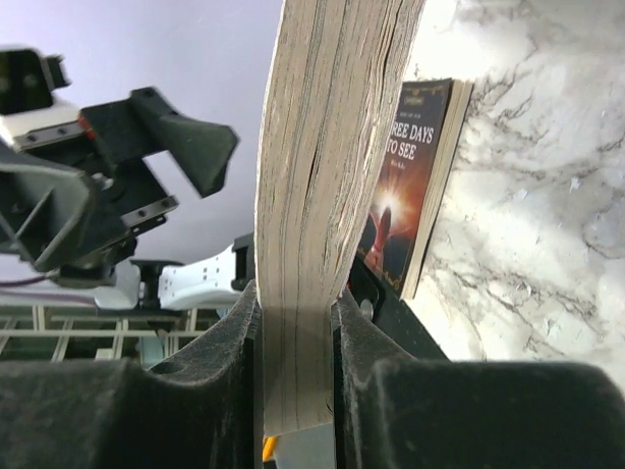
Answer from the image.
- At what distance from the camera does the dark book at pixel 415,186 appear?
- 39.1 cm
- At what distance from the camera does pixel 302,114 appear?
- 9.4 cm
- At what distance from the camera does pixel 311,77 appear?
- 9.2 cm
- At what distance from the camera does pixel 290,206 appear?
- 10.1 cm
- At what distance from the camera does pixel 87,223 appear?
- 21.2 cm
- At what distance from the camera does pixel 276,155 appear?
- 9.7 cm
